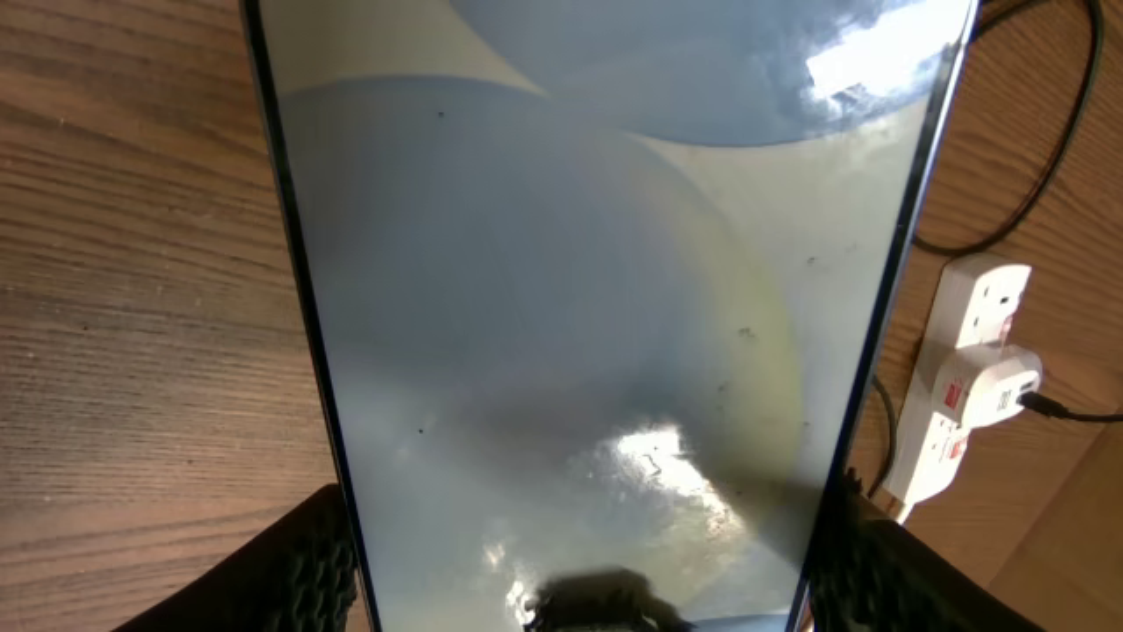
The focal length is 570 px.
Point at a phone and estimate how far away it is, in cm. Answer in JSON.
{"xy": [602, 183], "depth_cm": 7.1}
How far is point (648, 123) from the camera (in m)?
0.068
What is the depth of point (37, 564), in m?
0.237
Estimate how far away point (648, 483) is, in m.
0.087
